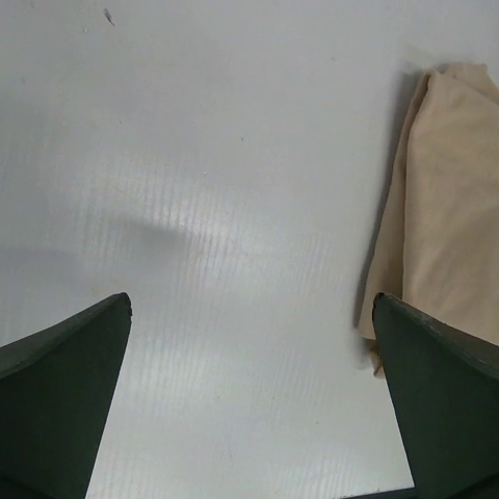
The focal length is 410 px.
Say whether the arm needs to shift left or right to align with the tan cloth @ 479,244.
right
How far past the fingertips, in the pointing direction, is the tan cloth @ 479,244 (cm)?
13.2 cm
